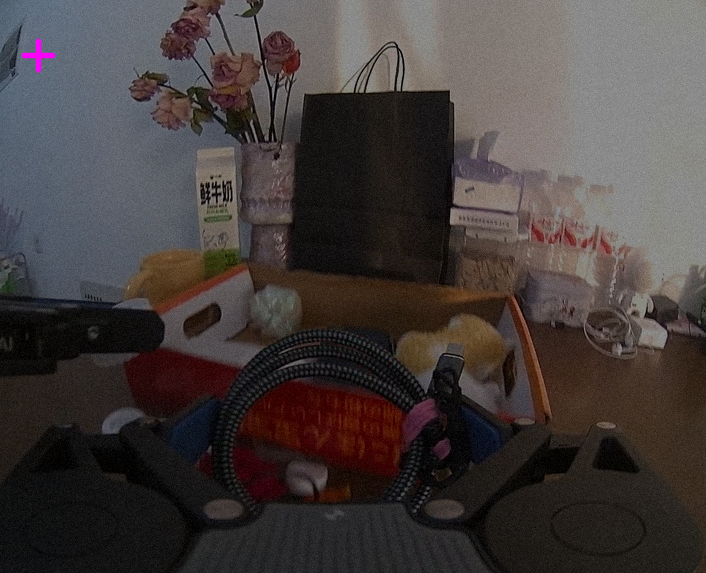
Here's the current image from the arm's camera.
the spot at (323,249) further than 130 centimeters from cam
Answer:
No
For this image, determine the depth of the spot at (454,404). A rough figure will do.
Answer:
About 12 centimeters.
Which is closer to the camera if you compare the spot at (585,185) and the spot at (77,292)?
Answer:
Looks like the spot at (585,185).
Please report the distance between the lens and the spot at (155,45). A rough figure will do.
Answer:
Maybe 76 centimeters.
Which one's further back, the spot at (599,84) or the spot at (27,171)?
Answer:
My answer is the spot at (27,171).
